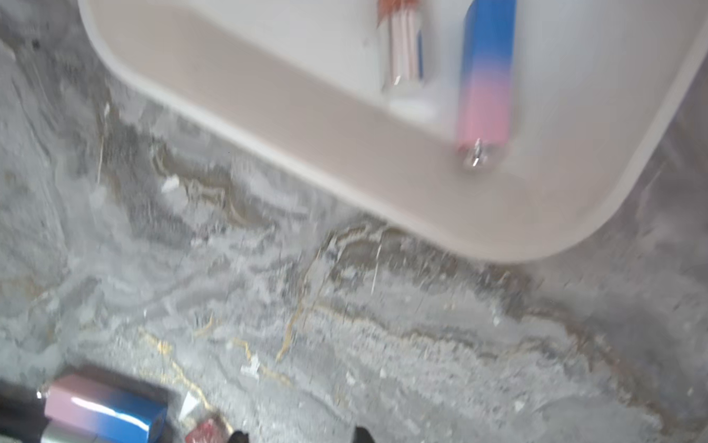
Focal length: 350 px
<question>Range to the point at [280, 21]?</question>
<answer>218 mm.</answer>
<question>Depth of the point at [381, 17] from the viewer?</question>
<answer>Around 205 mm.</answer>
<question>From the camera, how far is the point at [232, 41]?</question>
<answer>The point at [232, 41] sits about 218 mm away.</answer>
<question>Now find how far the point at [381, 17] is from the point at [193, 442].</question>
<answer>About 263 mm apart.</answer>
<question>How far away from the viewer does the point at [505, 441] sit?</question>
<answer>It's 214 mm away.</answer>
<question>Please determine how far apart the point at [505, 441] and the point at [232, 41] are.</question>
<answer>My estimate is 278 mm.</answer>
